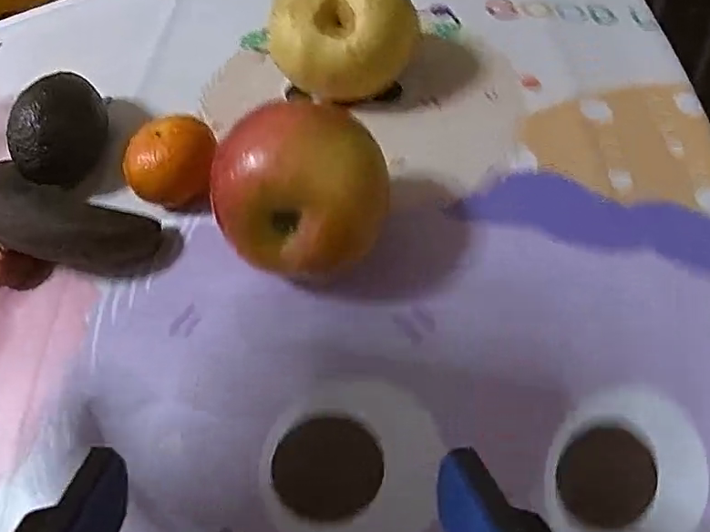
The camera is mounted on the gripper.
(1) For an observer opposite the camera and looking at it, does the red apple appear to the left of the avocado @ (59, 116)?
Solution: yes
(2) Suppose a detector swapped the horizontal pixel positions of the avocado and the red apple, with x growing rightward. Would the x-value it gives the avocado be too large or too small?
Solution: too large
